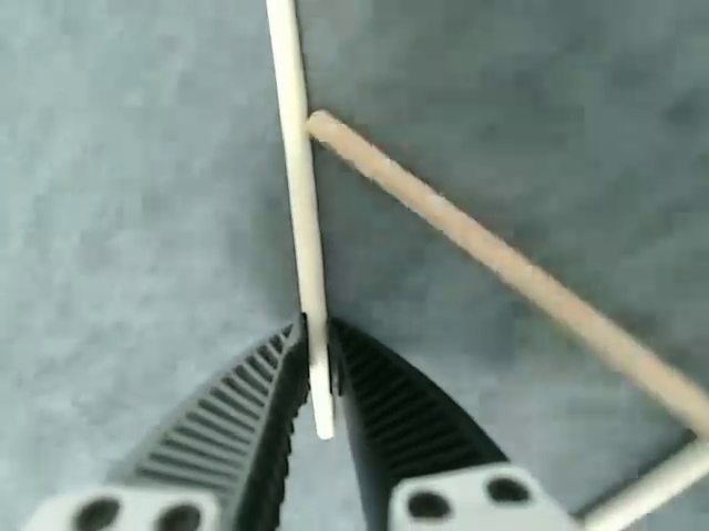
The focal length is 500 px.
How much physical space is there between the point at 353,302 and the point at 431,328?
0.020 meters

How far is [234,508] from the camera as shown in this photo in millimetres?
75

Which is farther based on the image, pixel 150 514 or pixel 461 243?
pixel 461 243

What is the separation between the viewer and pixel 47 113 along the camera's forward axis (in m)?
0.132

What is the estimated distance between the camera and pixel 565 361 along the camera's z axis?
118mm

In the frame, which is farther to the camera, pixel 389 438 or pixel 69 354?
pixel 69 354

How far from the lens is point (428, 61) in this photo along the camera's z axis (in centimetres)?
10.3

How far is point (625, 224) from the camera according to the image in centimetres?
10.4

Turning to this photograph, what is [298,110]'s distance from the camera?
114 millimetres

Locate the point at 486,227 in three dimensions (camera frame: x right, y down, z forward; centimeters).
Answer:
(3.0, -0.9, 11.1)

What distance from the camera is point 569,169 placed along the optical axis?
0.338 ft

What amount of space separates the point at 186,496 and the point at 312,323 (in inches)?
2.41

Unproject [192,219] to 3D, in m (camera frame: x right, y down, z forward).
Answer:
(-0.042, -0.012, 0.130)

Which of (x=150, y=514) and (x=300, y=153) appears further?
(x=300, y=153)

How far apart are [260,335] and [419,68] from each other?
78 millimetres

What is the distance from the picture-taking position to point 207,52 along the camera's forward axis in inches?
4.61

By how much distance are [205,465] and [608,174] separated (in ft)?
0.308
